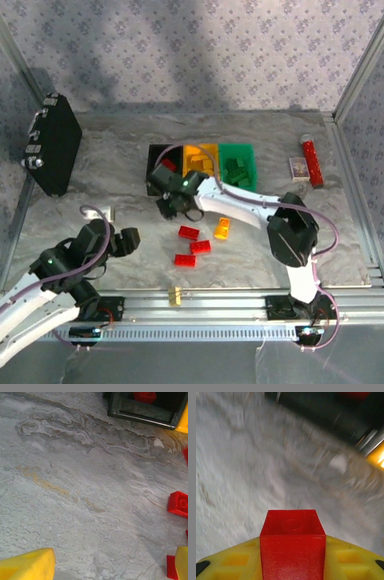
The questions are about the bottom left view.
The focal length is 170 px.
finger-to-red legos located at (187,506) gap - 8 in
